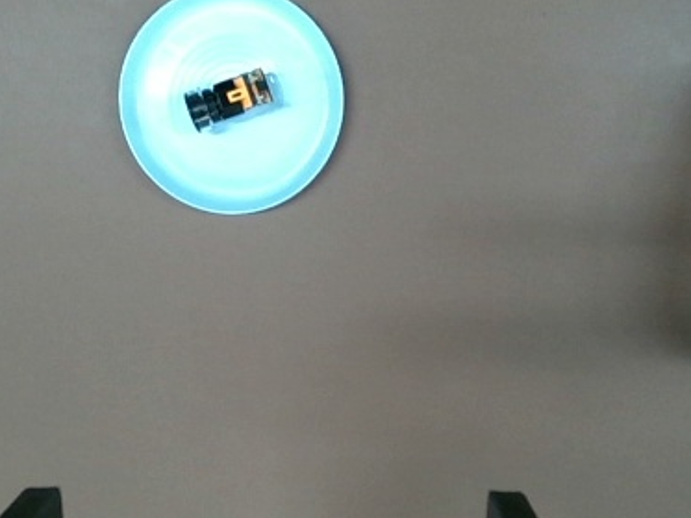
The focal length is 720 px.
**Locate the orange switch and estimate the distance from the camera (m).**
(232, 98), 0.564 m

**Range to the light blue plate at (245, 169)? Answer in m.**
0.606 m

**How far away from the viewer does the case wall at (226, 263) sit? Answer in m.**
no case wall in view

